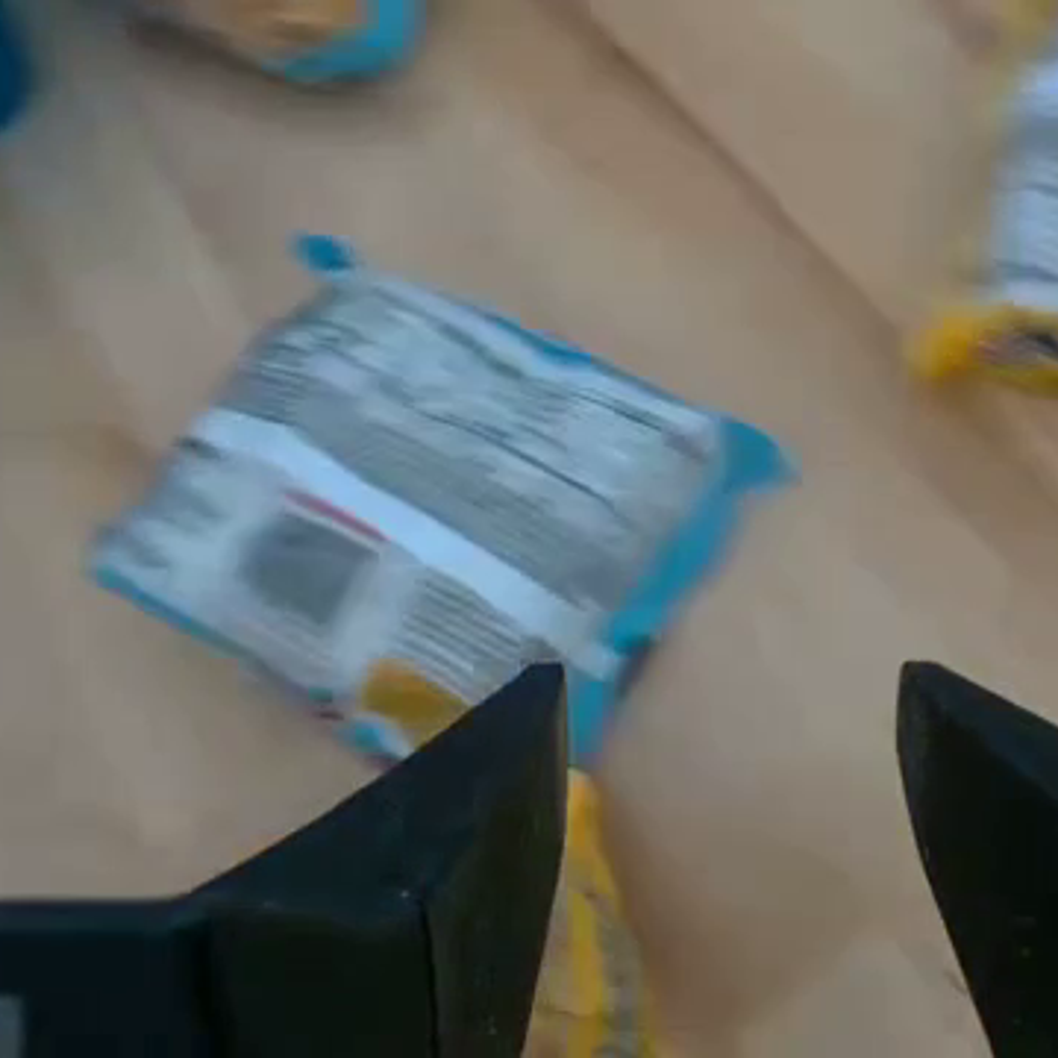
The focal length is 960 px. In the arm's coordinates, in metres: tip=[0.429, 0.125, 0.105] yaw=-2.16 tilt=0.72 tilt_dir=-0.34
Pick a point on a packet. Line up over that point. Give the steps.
Packet: pixel (436, 515)
Going straight down, the gripper lands at: (811, 778)
Offset right in the image ≈ -0.078 m
Offset up in the image ≈ 0.055 m
Image right, in the arm's axes = (cos(yaw), sin(yaw)) = (cos(-2.16), sin(-2.16)) = (-0.556, -0.831)
Image up, in the arm's axes = (-sin(yaw), cos(yaw)) = (0.831, -0.556)
Move = offset right × image right + offset up × image up = -0.078 × (-0.556, -0.831) + 0.055 × (0.831, -0.556) = (0.089, 0.034) m
Target = tip + move = (0.429, 0.125) + (0.089, 0.034) = (0.518, 0.159) m
Distance to move = √(0.089² + 0.034²) = 0.095 m
Already lined up (within 0.02 m)? 0.095 ≥ 0.02, so no
